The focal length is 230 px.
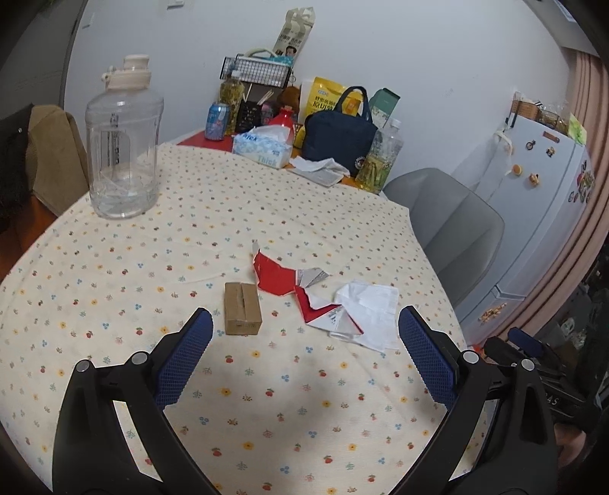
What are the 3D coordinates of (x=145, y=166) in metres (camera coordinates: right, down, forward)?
(-0.227, -0.111, 0.266)

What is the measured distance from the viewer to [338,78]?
0.80 m

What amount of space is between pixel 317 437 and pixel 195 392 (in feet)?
0.35

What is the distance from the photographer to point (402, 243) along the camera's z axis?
47.0 cm

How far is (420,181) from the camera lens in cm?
75.8

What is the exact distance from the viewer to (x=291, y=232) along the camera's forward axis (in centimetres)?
36.7

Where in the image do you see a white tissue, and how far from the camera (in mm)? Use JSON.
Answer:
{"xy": [371, 308], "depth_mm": 277}

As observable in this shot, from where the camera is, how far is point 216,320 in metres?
0.21

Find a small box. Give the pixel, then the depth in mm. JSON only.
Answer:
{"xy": [242, 308], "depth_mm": 203}

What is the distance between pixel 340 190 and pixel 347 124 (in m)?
0.23

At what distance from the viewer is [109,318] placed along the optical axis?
15.9cm

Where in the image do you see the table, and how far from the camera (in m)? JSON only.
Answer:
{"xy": [113, 266], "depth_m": 0.203}

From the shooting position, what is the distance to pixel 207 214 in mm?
336

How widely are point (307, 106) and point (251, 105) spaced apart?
0.20m

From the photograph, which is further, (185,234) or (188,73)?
(188,73)

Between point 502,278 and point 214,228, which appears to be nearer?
point 214,228

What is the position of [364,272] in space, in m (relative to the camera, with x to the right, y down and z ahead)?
(0.091, 0.043, 0.346)

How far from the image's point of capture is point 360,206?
545 mm

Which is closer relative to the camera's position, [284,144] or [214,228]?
[214,228]

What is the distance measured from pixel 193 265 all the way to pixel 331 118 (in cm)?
58.7
